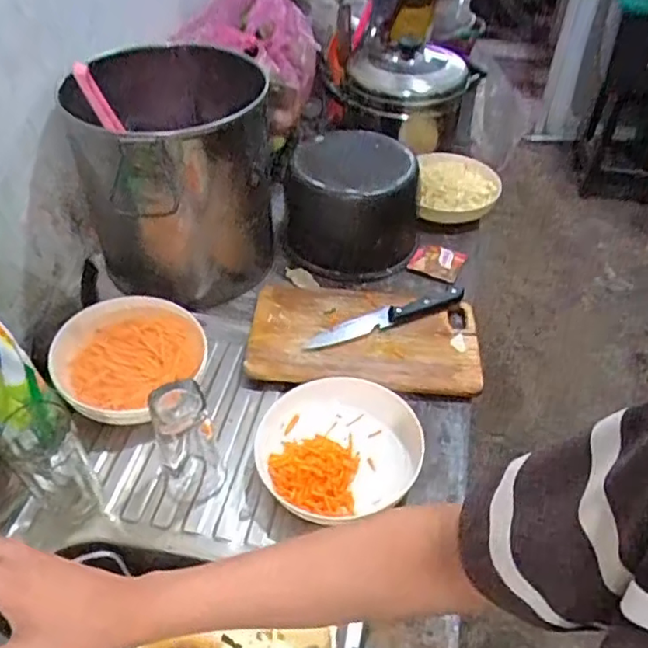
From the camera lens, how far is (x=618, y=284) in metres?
2.325

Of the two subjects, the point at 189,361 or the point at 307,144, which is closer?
the point at 189,361

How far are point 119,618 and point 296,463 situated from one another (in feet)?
1.027

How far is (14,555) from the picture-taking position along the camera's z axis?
16.21 inches

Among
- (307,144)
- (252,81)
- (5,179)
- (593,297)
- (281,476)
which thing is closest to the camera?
(281,476)

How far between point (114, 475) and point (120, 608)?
0.343 m

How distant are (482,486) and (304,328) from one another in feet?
1.660

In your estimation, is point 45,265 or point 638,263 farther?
point 638,263

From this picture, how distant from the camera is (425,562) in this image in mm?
410

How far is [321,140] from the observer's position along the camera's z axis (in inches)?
40.05

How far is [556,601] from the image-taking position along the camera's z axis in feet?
1.067

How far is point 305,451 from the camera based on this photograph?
0.707 m

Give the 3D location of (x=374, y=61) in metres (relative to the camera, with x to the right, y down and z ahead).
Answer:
(0.105, -0.542, 1.267)

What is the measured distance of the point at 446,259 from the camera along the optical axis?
3.251 ft

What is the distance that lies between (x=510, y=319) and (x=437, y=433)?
151.6cm

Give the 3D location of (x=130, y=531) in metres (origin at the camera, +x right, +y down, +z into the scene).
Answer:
(-0.210, 0.226, 0.666)

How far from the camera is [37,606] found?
1.295ft

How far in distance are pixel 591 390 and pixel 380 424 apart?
4.695 feet

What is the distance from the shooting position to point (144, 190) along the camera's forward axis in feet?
2.542

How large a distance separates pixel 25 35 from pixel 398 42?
74.3 cm

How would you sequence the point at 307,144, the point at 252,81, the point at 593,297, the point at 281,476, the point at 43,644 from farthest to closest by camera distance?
the point at 593,297 → the point at 307,144 → the point at 252,81 → the point at 281,476 → the point at 43,644

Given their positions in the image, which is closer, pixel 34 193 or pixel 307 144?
pixel 34 193

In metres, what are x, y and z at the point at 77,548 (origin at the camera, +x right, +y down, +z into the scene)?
(-0.255, 0.233, 0.634)
